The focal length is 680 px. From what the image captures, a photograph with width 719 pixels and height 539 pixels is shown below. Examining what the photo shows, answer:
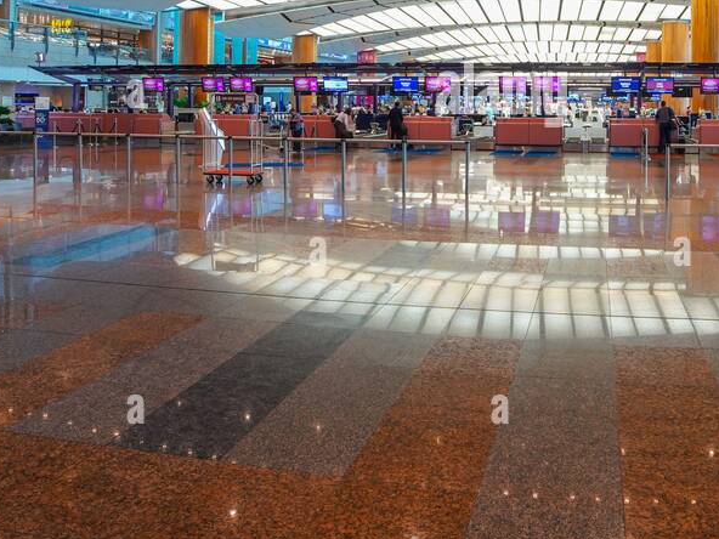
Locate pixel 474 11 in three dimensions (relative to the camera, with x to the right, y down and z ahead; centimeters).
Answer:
(790, -1794, 4485)

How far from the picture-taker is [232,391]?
3616 mm

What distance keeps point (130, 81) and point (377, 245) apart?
2916cm

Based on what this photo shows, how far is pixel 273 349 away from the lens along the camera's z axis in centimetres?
417

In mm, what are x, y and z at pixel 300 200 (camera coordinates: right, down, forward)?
(-789, -1045, 10303)

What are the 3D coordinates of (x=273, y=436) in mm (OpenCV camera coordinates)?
(-313, 659, 3096)

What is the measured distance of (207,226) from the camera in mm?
8247

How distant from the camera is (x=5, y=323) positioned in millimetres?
4897

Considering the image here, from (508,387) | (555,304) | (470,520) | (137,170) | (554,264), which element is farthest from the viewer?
(137,170)

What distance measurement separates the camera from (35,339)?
4.56 m

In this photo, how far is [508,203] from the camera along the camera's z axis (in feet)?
31.5

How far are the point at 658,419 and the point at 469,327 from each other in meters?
1.55

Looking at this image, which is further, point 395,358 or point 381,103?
point 381,103

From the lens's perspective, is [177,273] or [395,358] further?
[177,273]

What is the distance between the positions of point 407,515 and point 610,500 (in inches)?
27.1

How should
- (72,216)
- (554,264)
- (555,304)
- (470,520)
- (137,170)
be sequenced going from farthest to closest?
(137,170) > (72,216) > (554,264) > (555,304) > (470,520)

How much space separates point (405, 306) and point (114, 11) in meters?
61.8

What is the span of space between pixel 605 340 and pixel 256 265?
130 inches

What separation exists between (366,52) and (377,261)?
44047 mm

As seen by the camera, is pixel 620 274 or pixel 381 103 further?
pixel 381 103

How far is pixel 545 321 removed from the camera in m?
4.33

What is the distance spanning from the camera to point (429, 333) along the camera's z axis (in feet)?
14.0

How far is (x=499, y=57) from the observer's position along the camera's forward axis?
7456cm
